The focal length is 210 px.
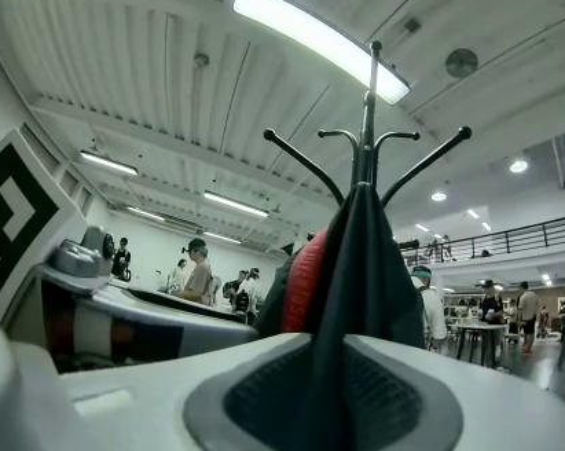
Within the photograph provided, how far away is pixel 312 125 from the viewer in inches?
80.17

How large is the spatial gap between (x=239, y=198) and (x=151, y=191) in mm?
2127

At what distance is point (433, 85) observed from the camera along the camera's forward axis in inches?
46.69

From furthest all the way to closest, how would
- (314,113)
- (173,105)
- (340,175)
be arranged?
1. (340,175)
2. (173,105)
3. (314,113)

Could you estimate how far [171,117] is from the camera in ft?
7.736

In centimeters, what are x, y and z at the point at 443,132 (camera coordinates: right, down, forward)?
(151.1, -93.8, 153.8)

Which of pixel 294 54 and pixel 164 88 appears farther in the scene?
pixel 164 88

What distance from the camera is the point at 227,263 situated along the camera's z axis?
4.559m

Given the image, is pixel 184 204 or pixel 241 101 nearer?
pixel 241 101

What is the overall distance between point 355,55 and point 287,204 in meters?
2.816

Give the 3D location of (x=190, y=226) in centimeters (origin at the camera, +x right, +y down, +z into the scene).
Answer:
(-214.3, 0.8, 480.8)

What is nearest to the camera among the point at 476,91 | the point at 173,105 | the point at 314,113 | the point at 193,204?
the point at 476,91

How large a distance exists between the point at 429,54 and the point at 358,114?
32.34 inches

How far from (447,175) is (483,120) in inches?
29.67

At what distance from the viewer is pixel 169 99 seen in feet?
6.771

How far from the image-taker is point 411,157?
6.499 ft

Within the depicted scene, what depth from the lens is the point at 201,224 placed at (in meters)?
4.624

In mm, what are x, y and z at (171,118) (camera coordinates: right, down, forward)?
(-1417, -1298, 2377)

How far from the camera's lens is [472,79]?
972 mm

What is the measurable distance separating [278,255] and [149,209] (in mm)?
3167

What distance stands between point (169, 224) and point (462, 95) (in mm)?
5575

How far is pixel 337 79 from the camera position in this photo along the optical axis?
145.5 cm

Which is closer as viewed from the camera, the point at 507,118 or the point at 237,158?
the point at 507,118
